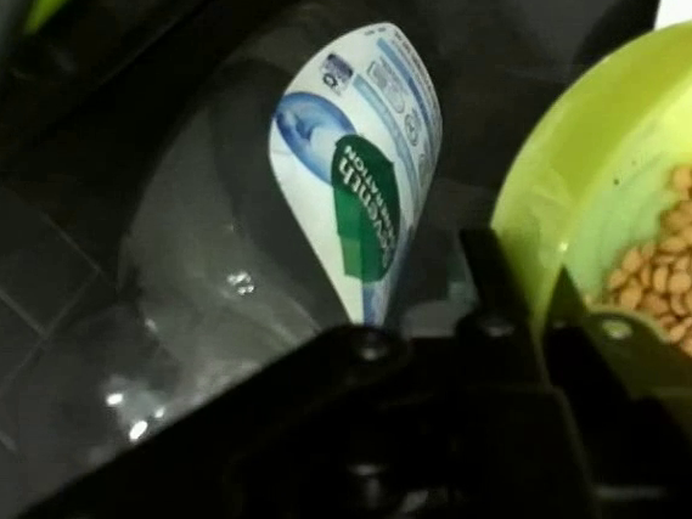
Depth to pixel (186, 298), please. 20.0cm
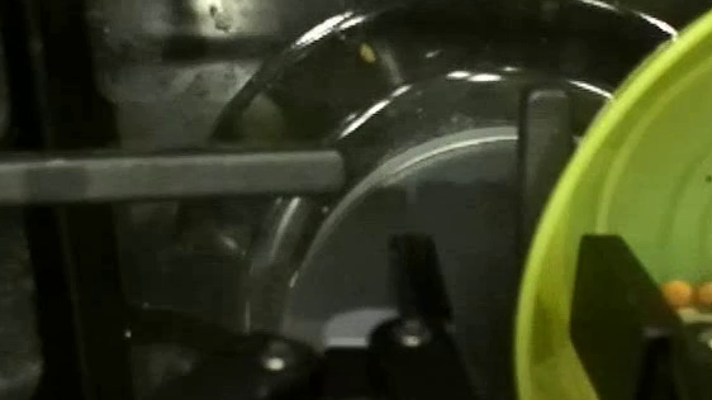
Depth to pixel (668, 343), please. 13.1cm
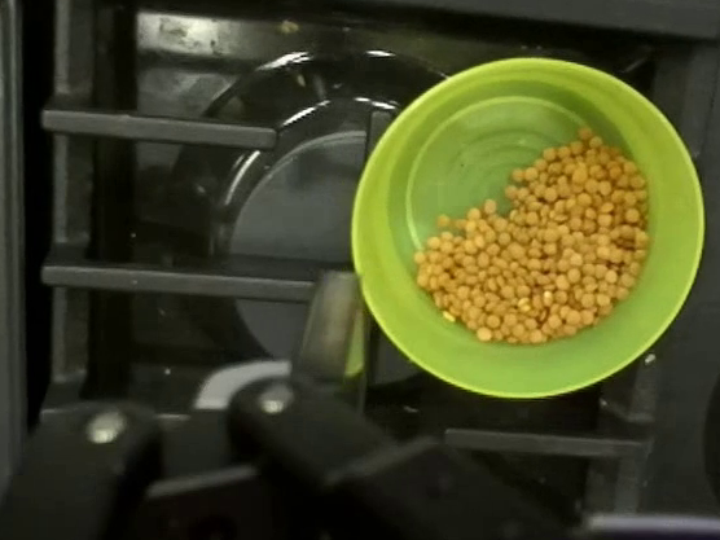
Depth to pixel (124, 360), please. 46.3cm
